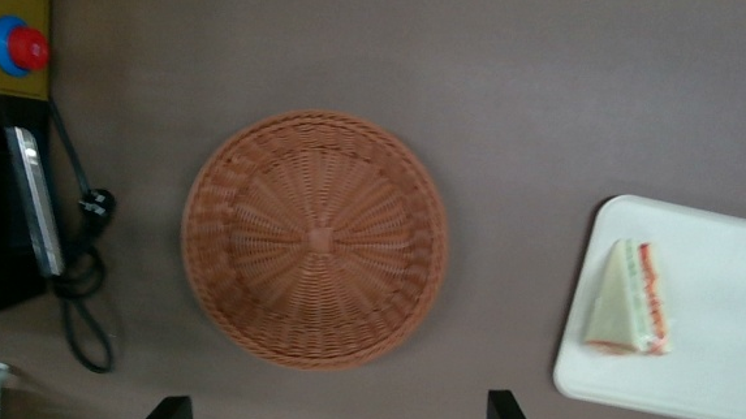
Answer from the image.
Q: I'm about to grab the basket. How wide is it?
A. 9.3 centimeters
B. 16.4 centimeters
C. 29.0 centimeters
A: C
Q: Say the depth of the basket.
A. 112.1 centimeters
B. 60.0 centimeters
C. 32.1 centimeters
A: B
